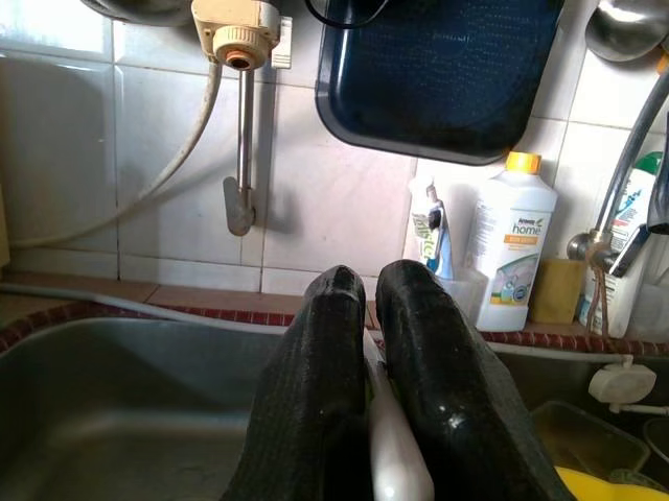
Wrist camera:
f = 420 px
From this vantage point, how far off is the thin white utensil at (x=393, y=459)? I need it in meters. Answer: 0.056 meters
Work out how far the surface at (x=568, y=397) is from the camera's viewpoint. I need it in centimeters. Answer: 56.1 centimeters
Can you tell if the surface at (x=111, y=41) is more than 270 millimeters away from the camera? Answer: yes
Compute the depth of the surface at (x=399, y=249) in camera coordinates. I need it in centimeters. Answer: 59.4 centimeters
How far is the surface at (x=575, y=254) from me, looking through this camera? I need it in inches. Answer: 23.6 inches
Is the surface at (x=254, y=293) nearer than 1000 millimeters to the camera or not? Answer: yes
